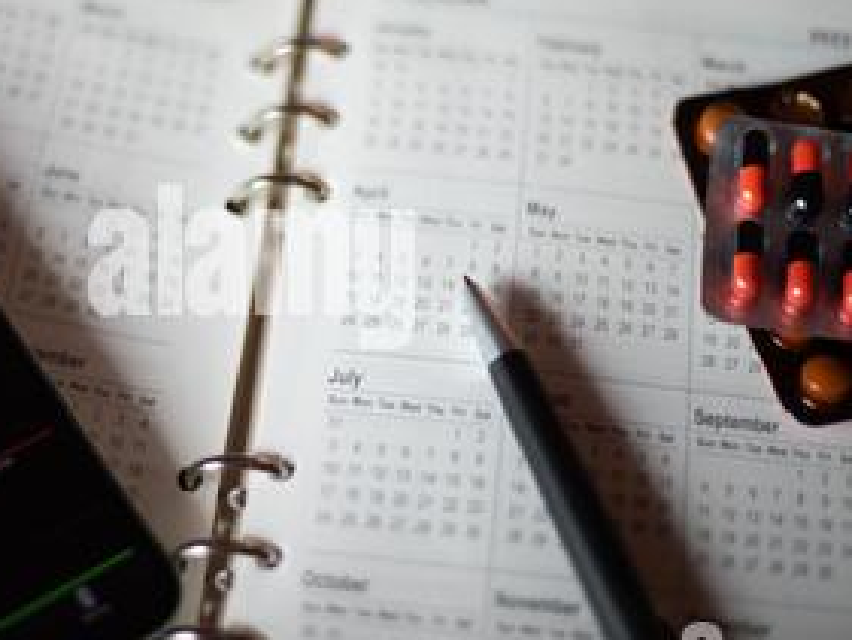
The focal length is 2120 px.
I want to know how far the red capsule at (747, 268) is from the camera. About 50.2cm.
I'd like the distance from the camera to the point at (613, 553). About 46.8cm.
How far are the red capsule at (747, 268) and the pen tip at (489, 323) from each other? About 6.3cm.
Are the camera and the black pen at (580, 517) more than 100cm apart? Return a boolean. False
